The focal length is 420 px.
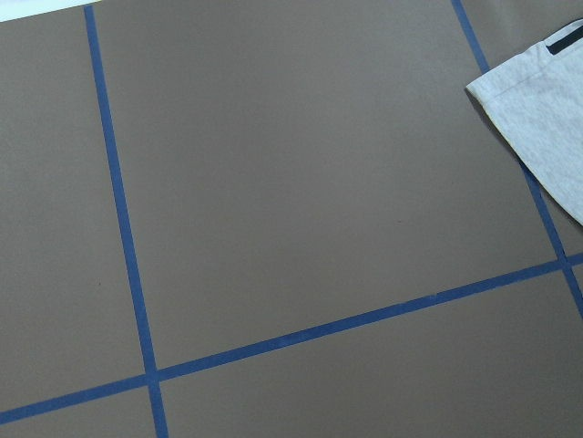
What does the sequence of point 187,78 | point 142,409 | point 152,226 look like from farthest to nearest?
1. point 187,78
2. point 152,226
3. point 142,409

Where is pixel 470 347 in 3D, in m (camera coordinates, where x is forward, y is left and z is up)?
(0.391, -0.165, -0.116)

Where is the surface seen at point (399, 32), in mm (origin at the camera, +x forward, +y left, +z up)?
(467, -119, 208)

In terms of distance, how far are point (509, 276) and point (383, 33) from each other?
0.946 ft

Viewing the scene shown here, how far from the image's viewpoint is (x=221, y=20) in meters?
0.47

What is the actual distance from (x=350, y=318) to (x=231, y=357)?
11.4 cm

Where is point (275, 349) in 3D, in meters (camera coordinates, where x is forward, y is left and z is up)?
(0.387, 0.015, -0.116)

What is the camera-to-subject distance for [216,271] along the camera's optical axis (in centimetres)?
40.1

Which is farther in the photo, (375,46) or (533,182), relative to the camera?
(375,46)

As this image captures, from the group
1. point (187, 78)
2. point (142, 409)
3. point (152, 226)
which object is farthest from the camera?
point (187, 78)

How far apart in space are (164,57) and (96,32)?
0.08 meters

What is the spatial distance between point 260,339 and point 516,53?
410 mm

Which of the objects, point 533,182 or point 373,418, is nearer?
point 373,418

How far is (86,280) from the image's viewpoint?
39.6cm

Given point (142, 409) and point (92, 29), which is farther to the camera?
point (92, 29)

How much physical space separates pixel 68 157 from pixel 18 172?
0.165ft

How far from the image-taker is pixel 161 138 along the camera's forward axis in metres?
0.43

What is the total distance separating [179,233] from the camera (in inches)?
16.09

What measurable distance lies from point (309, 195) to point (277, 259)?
0.233 ft

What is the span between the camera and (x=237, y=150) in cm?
43.0

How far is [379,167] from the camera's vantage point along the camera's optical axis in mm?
430

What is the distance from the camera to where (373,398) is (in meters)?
0.38

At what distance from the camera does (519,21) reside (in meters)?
0.47
